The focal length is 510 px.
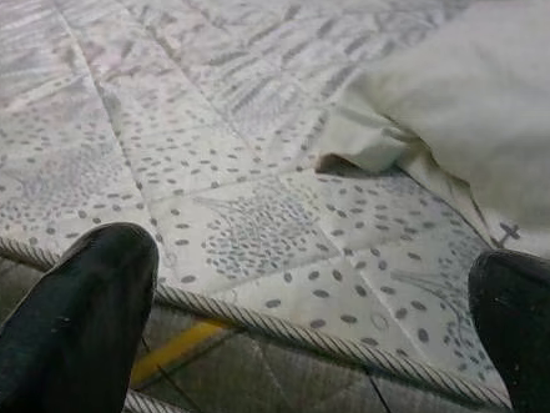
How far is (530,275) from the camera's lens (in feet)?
0.265

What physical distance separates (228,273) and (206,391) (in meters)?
0.067

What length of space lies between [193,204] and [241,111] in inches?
6.08

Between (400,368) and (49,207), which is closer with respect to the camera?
(400,368)

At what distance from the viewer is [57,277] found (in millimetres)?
76

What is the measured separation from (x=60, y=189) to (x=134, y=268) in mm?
314

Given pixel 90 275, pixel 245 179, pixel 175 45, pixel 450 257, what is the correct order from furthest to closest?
pixel 175 45 > pixel 245 179 > pixel 450 257 > pixel 90 275

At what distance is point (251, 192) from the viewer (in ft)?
1.211

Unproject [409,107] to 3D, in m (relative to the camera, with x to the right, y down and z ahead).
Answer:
(0.094, -0.069, 0.353)

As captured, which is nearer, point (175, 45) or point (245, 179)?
point (245, 179)

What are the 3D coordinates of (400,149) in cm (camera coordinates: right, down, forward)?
(9.5, -4.4, 38.4)

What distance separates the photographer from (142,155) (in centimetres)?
41.4

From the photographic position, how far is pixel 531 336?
7.8 cm

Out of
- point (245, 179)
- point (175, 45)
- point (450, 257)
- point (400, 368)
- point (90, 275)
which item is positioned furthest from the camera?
point (175, 45)

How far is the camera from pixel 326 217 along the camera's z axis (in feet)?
1.133

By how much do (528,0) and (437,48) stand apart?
0.063 m

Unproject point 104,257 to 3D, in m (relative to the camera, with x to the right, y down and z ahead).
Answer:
(-0.028, 0.008, 0.084)

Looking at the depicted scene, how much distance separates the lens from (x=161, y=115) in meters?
0.475

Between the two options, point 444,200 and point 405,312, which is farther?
point 444,200

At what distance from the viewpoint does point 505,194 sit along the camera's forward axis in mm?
287

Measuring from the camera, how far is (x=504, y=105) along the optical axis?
0.936 feet

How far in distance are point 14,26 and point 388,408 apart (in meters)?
0.714

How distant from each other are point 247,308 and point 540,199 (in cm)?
16.5
